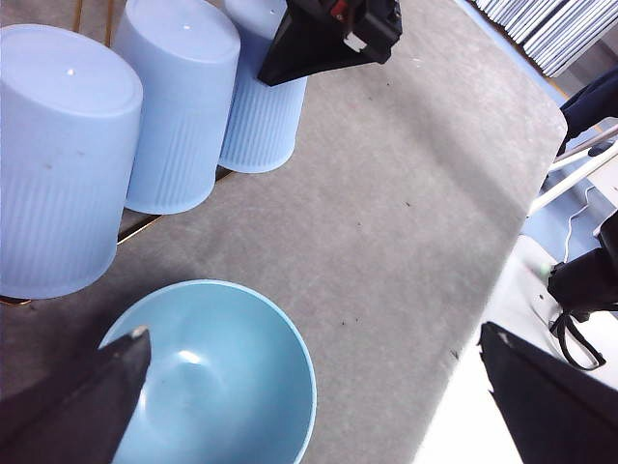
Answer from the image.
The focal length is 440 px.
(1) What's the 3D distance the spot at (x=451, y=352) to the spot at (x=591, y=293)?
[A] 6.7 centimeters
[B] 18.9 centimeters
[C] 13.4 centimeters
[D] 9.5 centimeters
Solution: [B] 18.9 centimeters
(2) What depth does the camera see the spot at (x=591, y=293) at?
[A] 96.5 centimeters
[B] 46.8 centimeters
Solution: [B] 46.8 centimeters
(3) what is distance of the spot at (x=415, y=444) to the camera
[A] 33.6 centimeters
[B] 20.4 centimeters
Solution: [A] 33.6 centimeters
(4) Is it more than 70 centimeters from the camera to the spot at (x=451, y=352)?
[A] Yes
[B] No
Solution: [B] No
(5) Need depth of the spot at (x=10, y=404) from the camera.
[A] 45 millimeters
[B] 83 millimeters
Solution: [B] 83 millimeters
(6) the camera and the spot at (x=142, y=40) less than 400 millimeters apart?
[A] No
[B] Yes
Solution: [B] Yes
